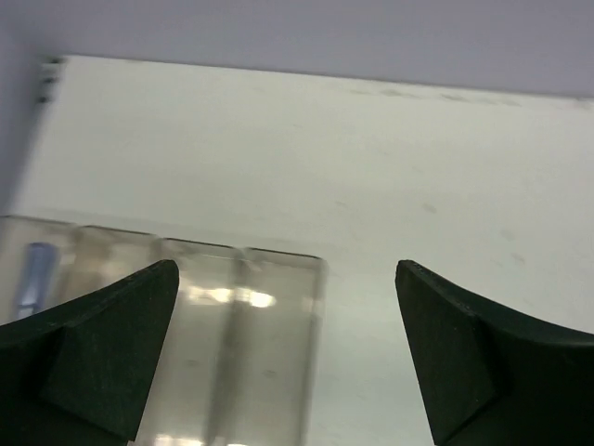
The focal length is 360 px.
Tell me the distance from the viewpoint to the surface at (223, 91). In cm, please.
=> 43 centimeters.
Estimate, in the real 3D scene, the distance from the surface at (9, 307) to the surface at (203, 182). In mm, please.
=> 231 millimeters.
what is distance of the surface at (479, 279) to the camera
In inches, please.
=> 15 inches.
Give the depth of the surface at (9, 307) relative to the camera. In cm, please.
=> 36 centimeters.
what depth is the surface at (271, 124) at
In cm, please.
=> 42 centimeters.
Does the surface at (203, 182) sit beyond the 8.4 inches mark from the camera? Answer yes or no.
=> Yes.
